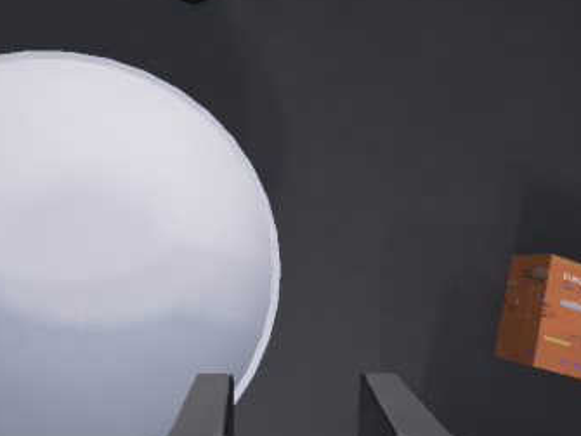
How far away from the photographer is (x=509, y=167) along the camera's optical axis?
246mm

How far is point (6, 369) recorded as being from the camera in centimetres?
15.5

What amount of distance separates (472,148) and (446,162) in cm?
1.9

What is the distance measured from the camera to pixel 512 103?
0.25m

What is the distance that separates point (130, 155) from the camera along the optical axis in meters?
0.18

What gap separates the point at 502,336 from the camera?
0.23 meters

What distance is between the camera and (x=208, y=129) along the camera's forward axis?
0.16m

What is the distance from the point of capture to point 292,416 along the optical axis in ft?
0.63

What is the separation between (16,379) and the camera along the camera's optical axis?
15.5cm

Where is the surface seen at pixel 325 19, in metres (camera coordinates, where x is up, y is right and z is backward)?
(0.103, 0.017, -0.225)

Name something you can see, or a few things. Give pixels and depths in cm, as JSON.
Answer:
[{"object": "bowl", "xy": [33, 275], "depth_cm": 16.5}]

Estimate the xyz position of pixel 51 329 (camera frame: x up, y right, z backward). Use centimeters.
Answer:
(-4.7, -10.1, -16.4)
